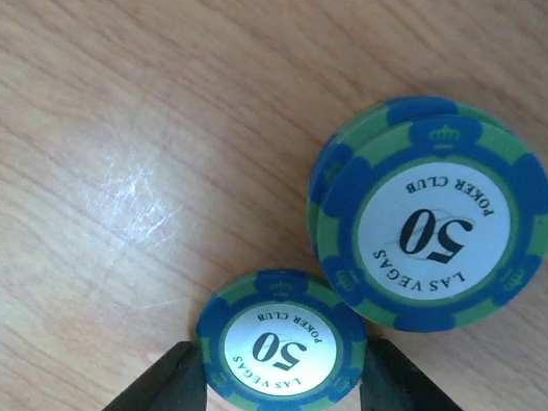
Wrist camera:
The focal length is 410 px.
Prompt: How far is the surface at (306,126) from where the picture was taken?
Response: It's roughly 7.7 cm from the lens.

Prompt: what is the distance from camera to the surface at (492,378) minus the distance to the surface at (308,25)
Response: It's 2.2 cm farther away.

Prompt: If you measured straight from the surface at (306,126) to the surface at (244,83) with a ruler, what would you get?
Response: Close to 1.4 cm.

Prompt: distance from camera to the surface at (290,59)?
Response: Maybe 7.4 cm.

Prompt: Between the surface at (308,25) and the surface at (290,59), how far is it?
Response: Looks like 0.6 cm.

